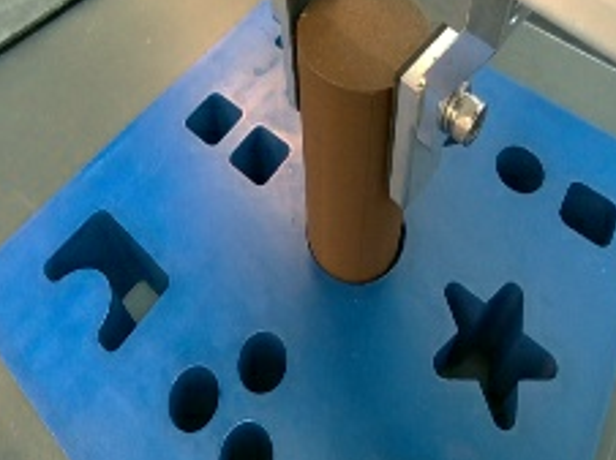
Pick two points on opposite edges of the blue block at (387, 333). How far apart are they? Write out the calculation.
Actual span: about 24.6 cm
Edge pixels: (19, 233), (608, 394)
Span in pixels = sqrt((608 - 19)^2 + (394 - 233)^2) = 611 px
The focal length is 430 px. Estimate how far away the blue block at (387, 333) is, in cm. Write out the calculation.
Distance from the camera = focal length * actual span / span in pixels = 430 * 24.6 / 611 = 17.3 cm
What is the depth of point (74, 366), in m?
0.160
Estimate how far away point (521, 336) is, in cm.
16.5
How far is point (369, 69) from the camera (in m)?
0.118
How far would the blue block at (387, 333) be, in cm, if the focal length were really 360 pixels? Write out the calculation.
Distance from the camera = focal length * actual span / span in pixels = 360 * 24.6 / 611 = 14.5 cm
